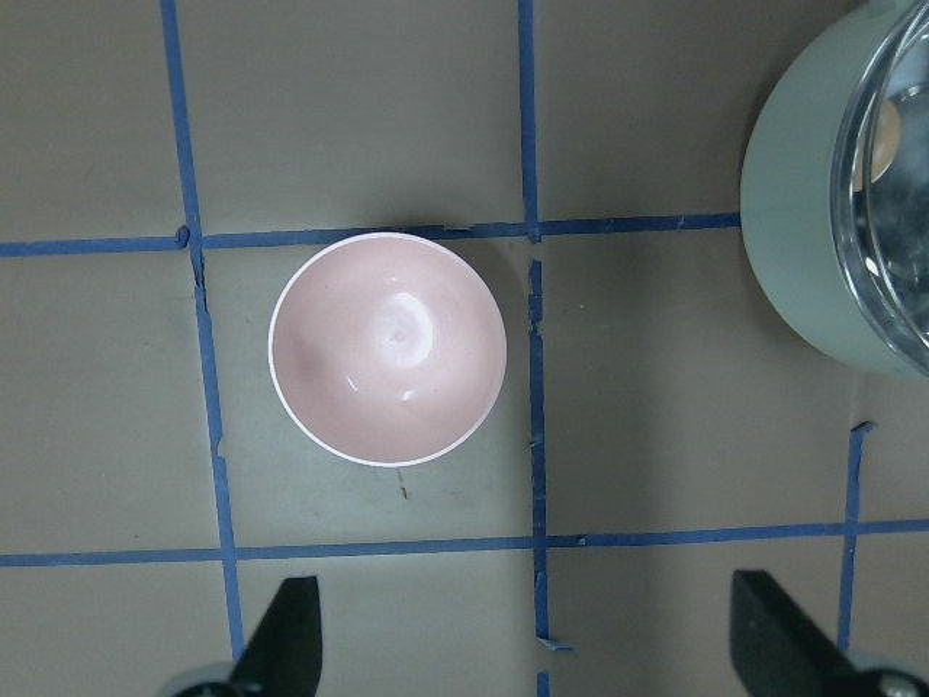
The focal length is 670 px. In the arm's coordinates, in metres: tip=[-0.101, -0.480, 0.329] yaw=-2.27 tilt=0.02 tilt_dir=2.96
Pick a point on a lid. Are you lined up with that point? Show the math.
Lid: pixel (891, 206)
Going straight down, the gripper lands at: (486, 382)
Gap right in the image ≈ 0.263 m
Gap up in the image ≈ 0.107 m
Image right, in the arm's axes = (cos(yaw), sin(yaw)) = (cos(-2.27), sin(-2.27)) = (-0.644, -0.765)
Image up, in the arm's axes = (-sin(yaw), cos(yaw)) = (0.765, -0.644)
Move = gap right × image right + gap up × image up = 0.263 × (-0.644, -0.765) + 0.107 × (0.765, -0.644) = (-0.088, -0.270) m
New position = tip + move = (-0.101, -0.480) + (-0.088, -0.270) = (-0.189, -0.750) m
Length of the move = √((-0.088)² + (-0.270)²) = 0.284 m
Lined up (within 0.02 m)? 0.284 ≥ 0.02, so no
